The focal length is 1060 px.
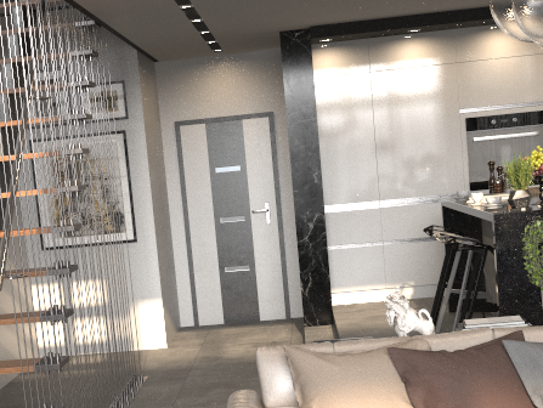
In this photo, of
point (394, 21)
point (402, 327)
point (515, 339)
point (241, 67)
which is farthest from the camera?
point (241, 67)

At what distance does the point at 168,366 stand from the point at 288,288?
2338mm

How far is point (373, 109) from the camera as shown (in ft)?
31.1

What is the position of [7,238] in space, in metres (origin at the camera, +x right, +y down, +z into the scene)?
(-1.27, 0.16, 5.05)

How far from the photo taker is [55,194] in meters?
9.43

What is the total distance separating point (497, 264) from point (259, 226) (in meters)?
4.48

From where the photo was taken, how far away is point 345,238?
954cm

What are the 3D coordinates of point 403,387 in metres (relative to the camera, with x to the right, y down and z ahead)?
(0.51, 0.71, 4.12)

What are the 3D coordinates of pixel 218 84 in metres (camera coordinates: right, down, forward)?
(-0.53, -1.16, 10.57)

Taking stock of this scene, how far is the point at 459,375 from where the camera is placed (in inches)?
159

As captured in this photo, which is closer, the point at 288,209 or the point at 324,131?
the point at 324,131

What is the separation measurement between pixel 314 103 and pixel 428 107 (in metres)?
1.05

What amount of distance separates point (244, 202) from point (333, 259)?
1.42m

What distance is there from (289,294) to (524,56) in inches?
124

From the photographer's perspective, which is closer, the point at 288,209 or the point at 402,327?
the point at 402,327

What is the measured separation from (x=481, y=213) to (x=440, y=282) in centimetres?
164

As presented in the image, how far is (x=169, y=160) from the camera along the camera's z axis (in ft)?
34.8

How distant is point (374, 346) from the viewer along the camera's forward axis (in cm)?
439

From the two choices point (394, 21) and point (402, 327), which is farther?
point (394, 21)

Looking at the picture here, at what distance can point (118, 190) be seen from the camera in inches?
371

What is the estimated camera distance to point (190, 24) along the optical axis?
811 centimetres

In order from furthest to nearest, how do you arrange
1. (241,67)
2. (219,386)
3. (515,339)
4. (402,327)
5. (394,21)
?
(241,67) → (394,21) → (219,386) → (402,327) → (515,339)

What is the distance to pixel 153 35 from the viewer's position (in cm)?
853
